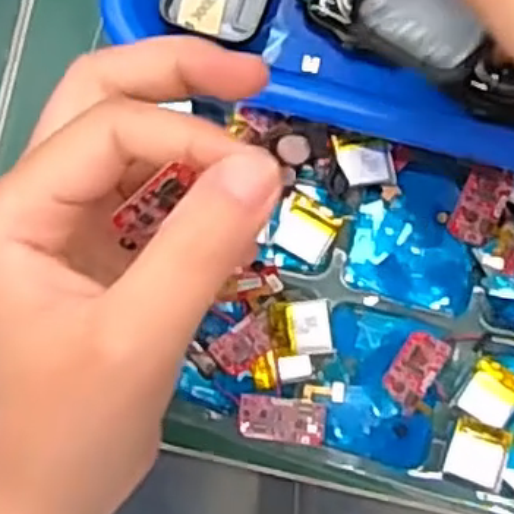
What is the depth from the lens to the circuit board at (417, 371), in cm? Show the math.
Edges: (438, 338), (396, 402)
Physical size across the view: about 2.7 cm
Size in the image = sqrt((438 - 396)^2 + (402 - 338)^2) = 77 px
Focal length: about 870 px
Depth = focal length * physical size / size in the image = 870 * 2.7 / 77 = 30.5 cm
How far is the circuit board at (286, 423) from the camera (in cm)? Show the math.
Edges: (237, 414), (325, 425)
Physical size across the view: about 3.1 cm
Size in the image = sqrt((325 - 237)^2 + (425 - 414)^2) = 89 px
Depth = focal length * physical size / size in the image = 870 * 3.1 / 89 = 30.3 cm
